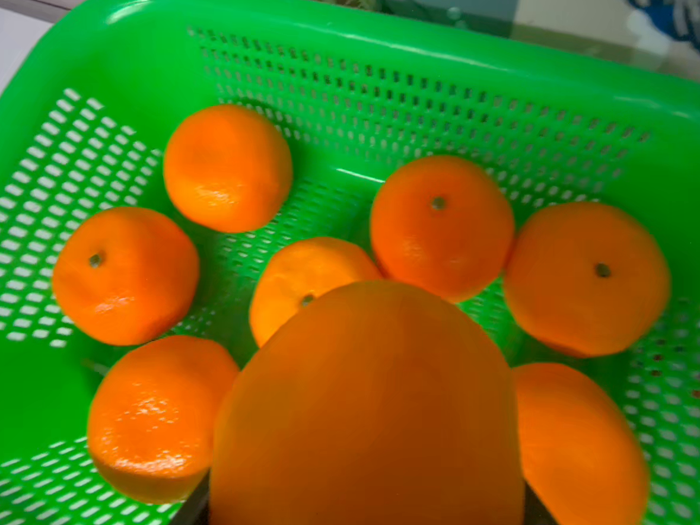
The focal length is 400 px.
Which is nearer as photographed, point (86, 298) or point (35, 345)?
point (86, 298)

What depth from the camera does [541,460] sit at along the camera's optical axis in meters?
0.161

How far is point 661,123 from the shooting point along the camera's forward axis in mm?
162

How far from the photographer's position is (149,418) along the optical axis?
19.2cm

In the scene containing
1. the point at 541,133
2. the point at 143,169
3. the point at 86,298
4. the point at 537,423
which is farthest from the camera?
the point at 143,169

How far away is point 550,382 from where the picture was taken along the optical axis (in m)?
0.175

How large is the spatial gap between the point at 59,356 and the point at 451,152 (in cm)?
26.4

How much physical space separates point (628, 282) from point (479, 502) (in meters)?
0.158

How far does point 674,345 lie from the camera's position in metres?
0.183

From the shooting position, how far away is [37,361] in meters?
0.242

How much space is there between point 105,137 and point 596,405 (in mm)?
296

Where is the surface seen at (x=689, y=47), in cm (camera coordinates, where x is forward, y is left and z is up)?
(19.6, -17.5, 10.3)

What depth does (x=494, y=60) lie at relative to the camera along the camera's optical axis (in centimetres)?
17.4

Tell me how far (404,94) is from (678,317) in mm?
167

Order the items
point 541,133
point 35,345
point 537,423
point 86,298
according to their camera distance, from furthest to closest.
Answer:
point 35,345, point 86,298, point 541,133, point 537,423

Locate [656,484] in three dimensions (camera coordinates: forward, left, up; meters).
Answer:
(0.172, -0.133, -0.089)

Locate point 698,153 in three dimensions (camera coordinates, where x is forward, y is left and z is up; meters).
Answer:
(0.161, -0.146, 0.043)

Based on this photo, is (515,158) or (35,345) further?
(35,345)

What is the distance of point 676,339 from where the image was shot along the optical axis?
0.184 m

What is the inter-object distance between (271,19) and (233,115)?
5.5 cm

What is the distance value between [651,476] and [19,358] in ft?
1.077

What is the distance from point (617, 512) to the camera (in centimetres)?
15.6

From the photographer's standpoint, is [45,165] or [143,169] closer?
[45,165]
